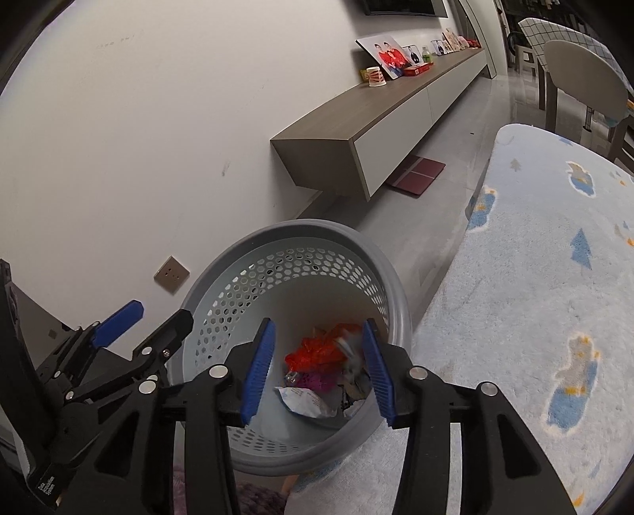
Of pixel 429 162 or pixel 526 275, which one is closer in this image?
pixel 526 275

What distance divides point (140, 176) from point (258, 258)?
469 millimetres

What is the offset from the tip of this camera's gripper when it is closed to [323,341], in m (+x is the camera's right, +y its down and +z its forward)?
(0.006, 0.075, 0.247)

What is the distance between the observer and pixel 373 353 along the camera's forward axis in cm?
9.5

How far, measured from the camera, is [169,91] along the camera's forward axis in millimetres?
414

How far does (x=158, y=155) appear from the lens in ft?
1.576

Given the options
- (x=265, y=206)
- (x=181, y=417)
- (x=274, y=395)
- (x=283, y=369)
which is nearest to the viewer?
(x=181, y=417)

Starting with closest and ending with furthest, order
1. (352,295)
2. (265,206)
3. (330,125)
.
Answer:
(352,295)
(330,125)
(265,206)

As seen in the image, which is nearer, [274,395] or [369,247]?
[369,247]

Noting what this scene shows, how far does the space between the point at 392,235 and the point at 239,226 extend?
0.509m

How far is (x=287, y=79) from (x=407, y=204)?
2.056 ft

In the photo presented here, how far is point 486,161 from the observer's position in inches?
32.99

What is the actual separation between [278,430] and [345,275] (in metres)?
0.246

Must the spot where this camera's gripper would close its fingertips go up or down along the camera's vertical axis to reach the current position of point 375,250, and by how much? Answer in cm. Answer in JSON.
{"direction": "up", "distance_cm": 5.4}

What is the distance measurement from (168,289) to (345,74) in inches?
40.94

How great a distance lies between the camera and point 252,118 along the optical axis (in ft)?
2.024

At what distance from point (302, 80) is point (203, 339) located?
0.845m

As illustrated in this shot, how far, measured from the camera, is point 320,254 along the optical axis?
0.958 feet

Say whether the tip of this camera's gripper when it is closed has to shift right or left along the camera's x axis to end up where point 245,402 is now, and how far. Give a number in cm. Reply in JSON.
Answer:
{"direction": "left", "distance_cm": 2.5}

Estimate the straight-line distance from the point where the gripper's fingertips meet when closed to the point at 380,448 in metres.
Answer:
0.100

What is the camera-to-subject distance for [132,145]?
41.8 centimetres

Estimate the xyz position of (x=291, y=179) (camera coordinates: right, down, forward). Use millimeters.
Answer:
(-97, -321, 816)

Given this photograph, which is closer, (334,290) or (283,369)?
(334,290)

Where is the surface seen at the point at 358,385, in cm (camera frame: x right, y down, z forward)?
(6.4, 18.2, 35.2)

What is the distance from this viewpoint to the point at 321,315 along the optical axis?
0.403m

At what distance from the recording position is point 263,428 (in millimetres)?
262

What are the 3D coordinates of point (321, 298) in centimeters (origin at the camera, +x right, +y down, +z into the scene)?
(0.5, 4.3, 36.7)
